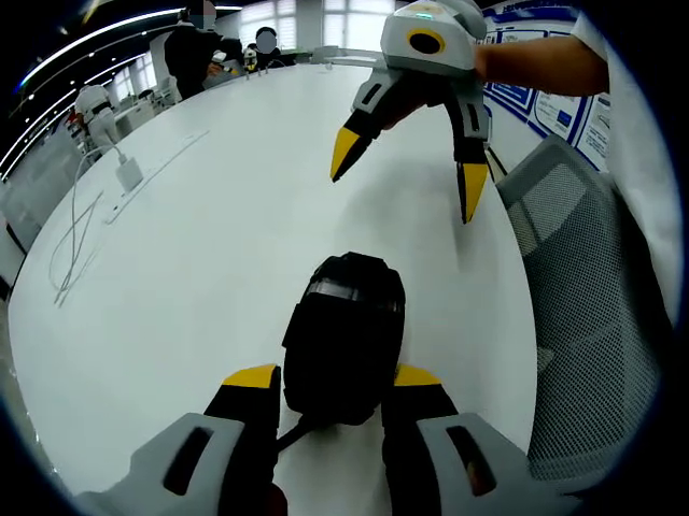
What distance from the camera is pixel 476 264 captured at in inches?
8.14

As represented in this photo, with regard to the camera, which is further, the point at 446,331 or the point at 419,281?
the point at 419,281

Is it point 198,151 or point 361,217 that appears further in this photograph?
point 198,151

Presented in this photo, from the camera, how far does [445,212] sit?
250 millimetres

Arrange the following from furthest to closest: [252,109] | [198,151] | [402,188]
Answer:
[252,109], [198,151], [402,188]

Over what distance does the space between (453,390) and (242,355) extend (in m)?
0.163

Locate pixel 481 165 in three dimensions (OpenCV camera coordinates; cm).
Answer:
(11.9, -8.0, 15.0)

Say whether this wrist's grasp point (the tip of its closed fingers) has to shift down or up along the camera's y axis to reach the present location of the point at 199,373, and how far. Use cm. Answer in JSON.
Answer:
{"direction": "down", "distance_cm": 2.7}

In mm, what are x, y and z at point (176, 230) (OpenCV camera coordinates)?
(-189, -35, 215)

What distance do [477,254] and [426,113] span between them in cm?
50.3

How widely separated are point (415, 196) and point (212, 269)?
0.240m

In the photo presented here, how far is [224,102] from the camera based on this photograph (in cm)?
55.2

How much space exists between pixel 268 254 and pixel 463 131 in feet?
0.665

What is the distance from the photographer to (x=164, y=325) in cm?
15.2

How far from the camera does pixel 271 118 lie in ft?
1.348

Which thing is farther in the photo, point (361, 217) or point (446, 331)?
point (361, 217)

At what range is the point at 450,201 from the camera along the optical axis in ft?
0.862

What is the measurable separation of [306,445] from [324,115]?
21.07 inches

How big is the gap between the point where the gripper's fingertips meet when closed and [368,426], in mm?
54

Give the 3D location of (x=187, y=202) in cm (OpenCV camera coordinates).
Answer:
(-19.6, -7.6, 24.3)

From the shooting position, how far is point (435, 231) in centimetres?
22.9

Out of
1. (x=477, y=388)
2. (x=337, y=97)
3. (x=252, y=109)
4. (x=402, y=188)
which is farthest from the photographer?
(x=337, y=97)

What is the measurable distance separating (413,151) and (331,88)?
1.679 ft

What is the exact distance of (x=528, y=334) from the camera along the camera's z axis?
16.1 cm

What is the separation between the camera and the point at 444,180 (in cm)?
29.2

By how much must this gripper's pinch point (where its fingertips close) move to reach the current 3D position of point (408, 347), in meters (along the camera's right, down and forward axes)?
(0.050, 0.008, 0.044)

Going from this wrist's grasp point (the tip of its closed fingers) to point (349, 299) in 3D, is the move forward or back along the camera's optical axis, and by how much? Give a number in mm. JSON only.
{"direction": "back", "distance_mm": 38}
